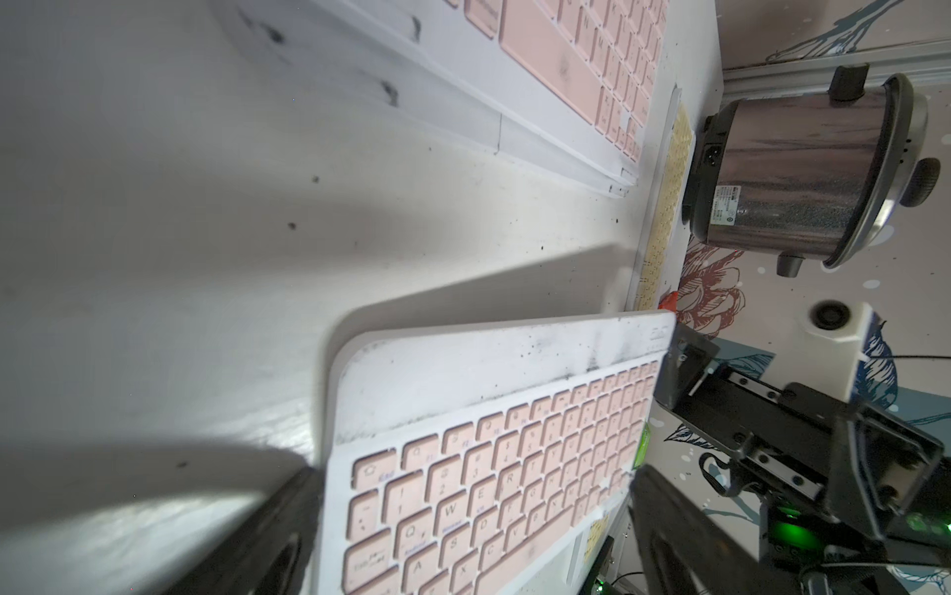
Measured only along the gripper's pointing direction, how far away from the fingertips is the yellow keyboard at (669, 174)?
approx. 30.1 cm

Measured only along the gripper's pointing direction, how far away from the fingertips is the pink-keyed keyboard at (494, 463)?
approx. 2.9 cm

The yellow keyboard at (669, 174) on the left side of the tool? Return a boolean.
false

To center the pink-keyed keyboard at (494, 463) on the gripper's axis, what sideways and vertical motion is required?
right 0.8 cm, down 3.1 cm

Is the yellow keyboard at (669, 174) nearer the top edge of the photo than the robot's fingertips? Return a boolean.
true

